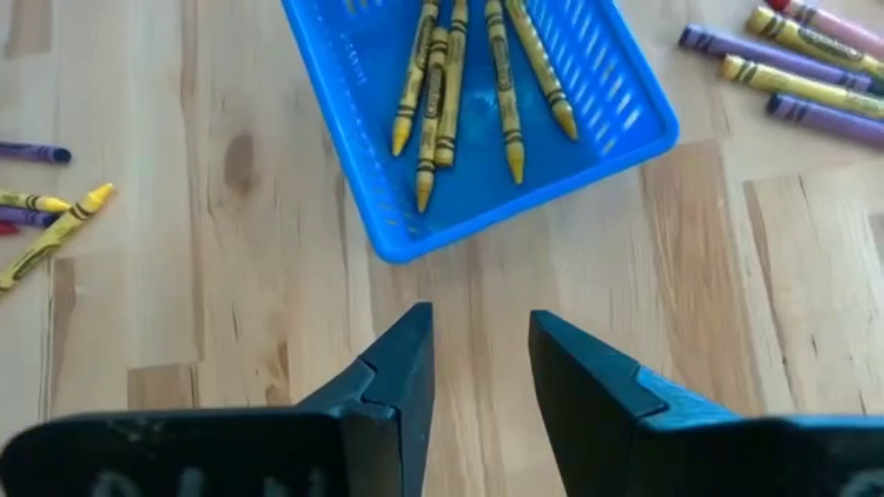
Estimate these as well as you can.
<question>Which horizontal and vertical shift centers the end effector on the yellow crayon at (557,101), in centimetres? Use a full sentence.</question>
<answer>Centering the claw on the yellow crayon at (557,101) means moving it 3.9 centimetres right and 4.7 centimetres up.</answer>
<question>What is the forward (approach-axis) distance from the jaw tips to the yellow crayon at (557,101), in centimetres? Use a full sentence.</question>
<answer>Ignoring sideways offset, the yellow crayon at (557,101) is ahead of the fingertips along the gripper's pointing direction by 12.4 centimetres.</answer>
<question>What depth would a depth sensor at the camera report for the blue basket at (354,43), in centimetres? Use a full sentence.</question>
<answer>Relative to the camera, the blue basket at (354,43) sits at a depth of 23.3 centimetres.</answer>
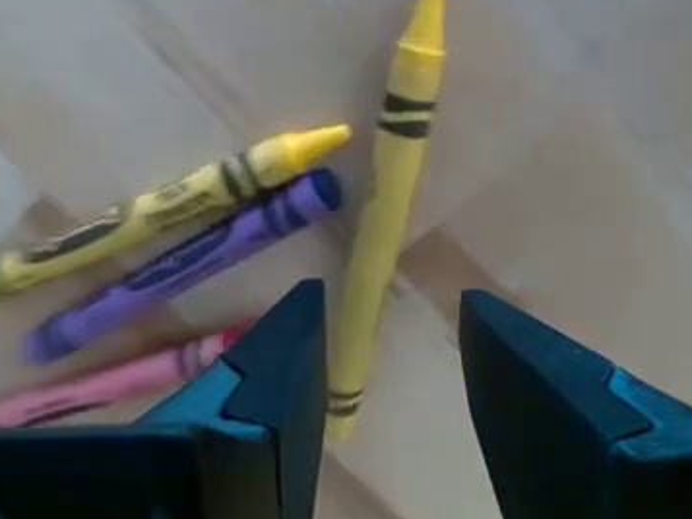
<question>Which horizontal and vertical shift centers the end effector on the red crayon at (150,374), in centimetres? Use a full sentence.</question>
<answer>Centering the claw on the red crayon at (150,374) means moving it 5.2 centimetres left and 2.5 centimetres down.</answer>
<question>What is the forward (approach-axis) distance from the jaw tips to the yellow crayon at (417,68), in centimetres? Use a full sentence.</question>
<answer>Ignoring sideways offset, the yellow crayon at (417,68) is ahead of the fingertips along the gripper's pointing direction by 0.7 centimetres.</answer>
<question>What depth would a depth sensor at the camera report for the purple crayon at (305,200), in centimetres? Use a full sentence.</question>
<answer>Relative to the camera, the purple crayon at (305,200) sits at a depth of 11.1 centimetres.</answer>
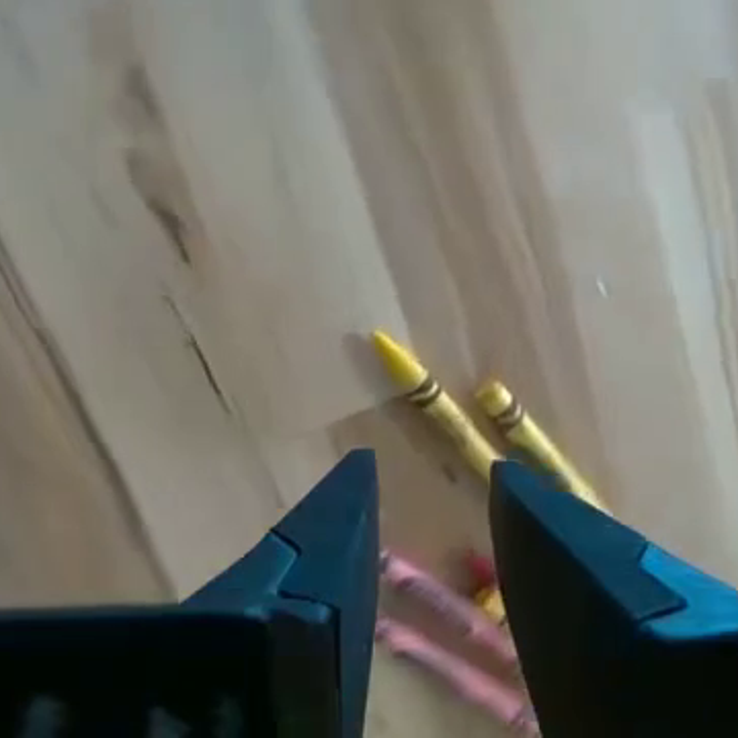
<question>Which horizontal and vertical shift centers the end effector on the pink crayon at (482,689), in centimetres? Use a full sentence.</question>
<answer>Centering the claw on the pink crayon at (482,689) means moving it 2.0 centimetres right and 11.2 centimetres down.</answer>
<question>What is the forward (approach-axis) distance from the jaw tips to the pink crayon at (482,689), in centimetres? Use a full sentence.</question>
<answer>Ignoring sideways offset, the pink crayon at (482,689) is ahead of the fingertips along the gripper's pointing direction by 6.4 centimetres.</answer>
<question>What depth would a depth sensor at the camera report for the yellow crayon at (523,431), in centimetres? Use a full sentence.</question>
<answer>Relative to the camera, the yellow crayon at (523,431) sits at a depth of 20.2 centimetres.</answer>
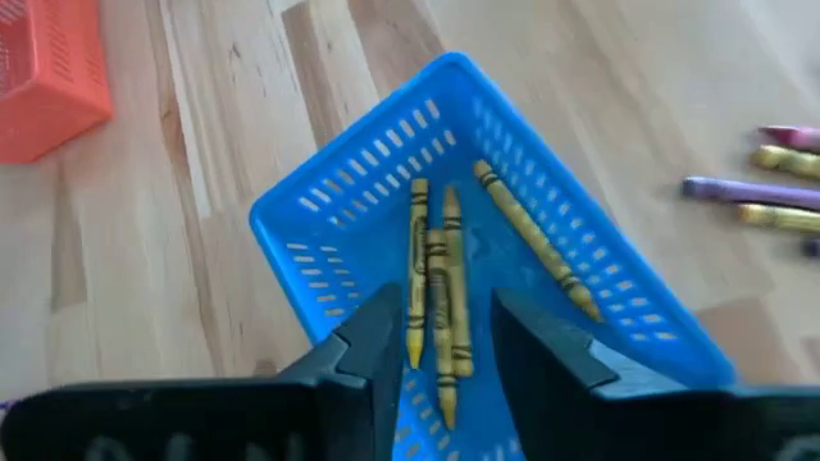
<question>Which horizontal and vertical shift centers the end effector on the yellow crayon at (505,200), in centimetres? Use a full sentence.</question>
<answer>Centering the claw on the yellow crayon at (505,200) means moving it 3.1 centimetres right and 0.0 centimetres up.</answer>
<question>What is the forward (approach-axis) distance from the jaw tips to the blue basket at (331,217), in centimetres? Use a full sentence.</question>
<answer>Ignoring sideways offset, the blue basket at (331,217) is ahead of the fingertips along the gripper's pointing direction by 9.9 centimetres.</answer>
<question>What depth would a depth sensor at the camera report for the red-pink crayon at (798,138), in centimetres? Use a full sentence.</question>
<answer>Relative to the camera, the red-pink crayon at (798,138) sits at a depth of 17.1 centimetres.</answer>
